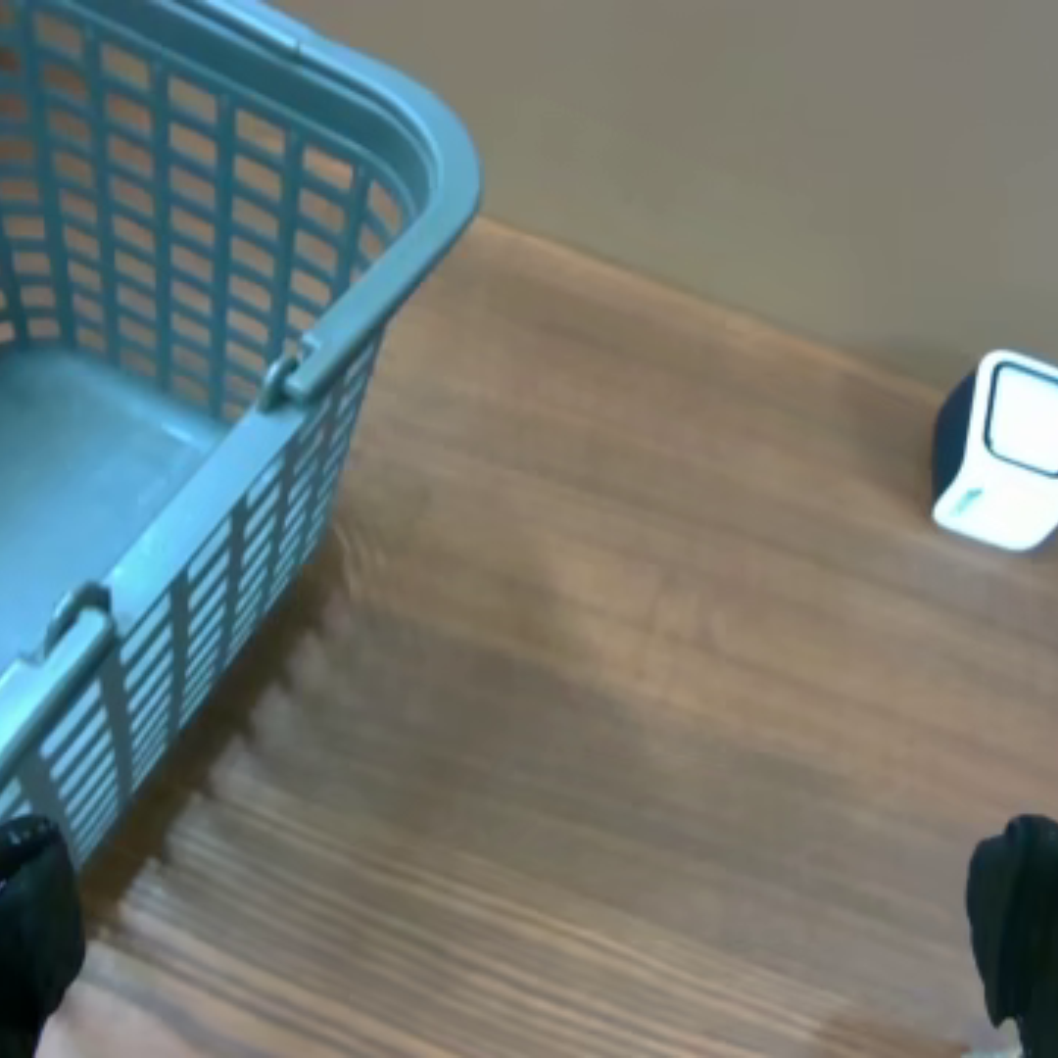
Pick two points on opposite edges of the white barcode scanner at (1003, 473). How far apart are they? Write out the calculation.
Actual size ≈ 14.7 cm
Opposite edges: (995, 545), (1019, 352)
Size in the image = √((1019 - 995)² + (545 - 352)²) = 194 px
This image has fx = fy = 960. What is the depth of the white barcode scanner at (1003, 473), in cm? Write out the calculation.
Depth = focal length × actual size / size in the image = 960 × 14.7 / 194 = 72.7 cm
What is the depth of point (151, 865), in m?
0.469
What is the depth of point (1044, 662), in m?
0.678
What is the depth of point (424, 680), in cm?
55.8
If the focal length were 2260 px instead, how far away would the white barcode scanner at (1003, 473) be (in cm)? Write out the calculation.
Depth = focal length × actual size / size in the image = 2260 × 14.7 / 194 = 171.2 cm
